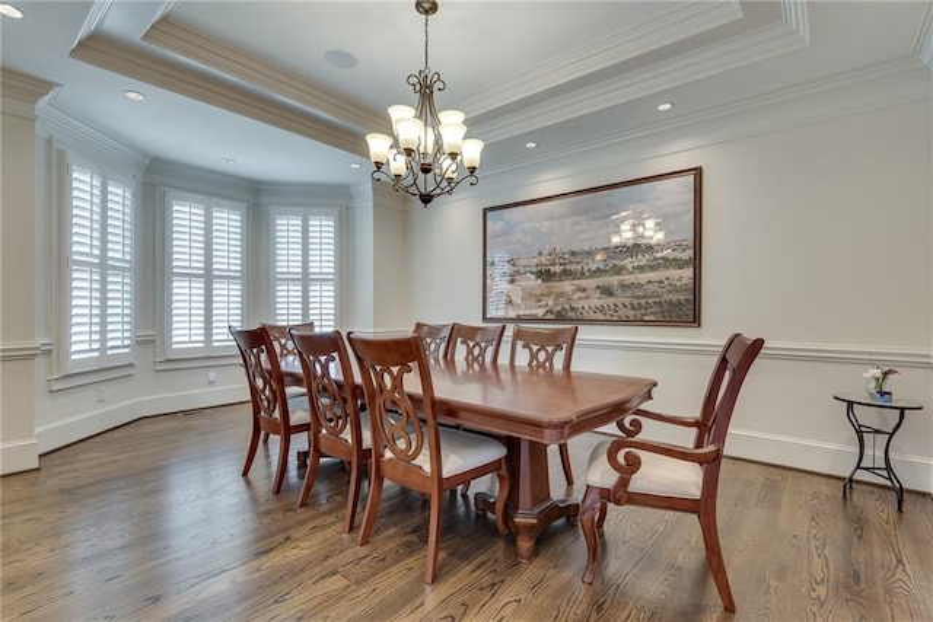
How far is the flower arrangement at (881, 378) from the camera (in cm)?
263.9
